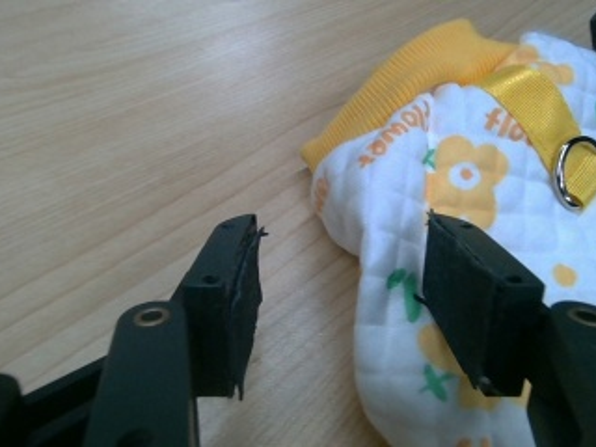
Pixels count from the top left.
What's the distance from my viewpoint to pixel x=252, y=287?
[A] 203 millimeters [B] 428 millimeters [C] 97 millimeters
[C]
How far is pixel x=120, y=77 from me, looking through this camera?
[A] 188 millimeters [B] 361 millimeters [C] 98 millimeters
[A]
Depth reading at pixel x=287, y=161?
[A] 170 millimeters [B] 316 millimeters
[A]
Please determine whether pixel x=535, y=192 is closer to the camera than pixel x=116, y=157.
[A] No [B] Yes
[B]
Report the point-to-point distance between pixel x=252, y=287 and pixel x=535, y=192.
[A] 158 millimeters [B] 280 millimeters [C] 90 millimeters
[C]
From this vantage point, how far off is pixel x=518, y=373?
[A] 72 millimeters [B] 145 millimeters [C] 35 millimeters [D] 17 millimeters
[A]
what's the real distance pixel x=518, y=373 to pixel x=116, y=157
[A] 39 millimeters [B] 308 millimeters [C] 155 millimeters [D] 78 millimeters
[C]
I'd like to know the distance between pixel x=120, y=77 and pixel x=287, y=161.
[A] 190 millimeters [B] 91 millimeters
[B]
